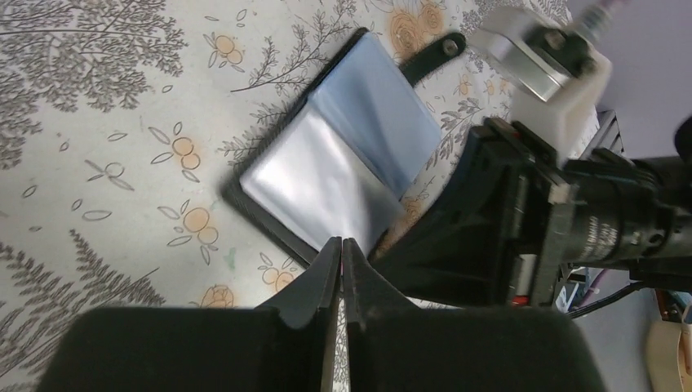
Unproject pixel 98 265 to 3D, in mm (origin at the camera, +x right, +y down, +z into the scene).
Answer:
(-107, 28, 148)

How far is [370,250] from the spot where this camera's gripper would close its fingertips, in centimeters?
9.3

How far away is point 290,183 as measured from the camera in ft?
0.645

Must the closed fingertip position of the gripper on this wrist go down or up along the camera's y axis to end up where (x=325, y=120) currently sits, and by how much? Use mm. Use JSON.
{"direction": "up", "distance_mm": 67}

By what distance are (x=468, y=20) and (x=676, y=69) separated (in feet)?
1.275

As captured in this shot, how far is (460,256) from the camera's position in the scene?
208 millimetres

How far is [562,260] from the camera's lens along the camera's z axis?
0.607 feet

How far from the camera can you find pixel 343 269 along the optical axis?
109 millimetres

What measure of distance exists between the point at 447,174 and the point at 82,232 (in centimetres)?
25.3

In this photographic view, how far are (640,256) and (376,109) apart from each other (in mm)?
174

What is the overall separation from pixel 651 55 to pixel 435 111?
44.6 centimetres

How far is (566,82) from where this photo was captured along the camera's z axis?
0.156 m

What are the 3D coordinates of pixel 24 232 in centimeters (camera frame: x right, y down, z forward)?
(-12.5, 1.3, 13.5)

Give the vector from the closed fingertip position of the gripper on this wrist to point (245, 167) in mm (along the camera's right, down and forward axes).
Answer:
(-53, -36, 40)

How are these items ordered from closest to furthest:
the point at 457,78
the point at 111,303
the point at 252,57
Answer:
the point at 111,303
the point at 252,57
the point at 457,78

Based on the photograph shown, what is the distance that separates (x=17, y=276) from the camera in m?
0.133

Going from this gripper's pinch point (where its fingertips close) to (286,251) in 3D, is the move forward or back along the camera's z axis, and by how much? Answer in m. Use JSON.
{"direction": "forward", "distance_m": 0.050}

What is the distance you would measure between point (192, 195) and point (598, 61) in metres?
0.197

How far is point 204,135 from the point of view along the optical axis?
17.9 cm

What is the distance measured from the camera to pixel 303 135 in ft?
0.669

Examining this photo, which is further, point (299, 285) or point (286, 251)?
point (286, 251)

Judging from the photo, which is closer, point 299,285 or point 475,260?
point 299,285

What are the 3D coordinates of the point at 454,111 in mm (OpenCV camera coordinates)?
(95, -79, 312)

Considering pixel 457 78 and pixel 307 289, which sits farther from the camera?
pixel 457 78

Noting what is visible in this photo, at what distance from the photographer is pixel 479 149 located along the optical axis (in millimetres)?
192

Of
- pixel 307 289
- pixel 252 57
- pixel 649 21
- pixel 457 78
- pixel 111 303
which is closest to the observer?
pixel 307 289

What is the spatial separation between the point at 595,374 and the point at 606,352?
628 millimetres
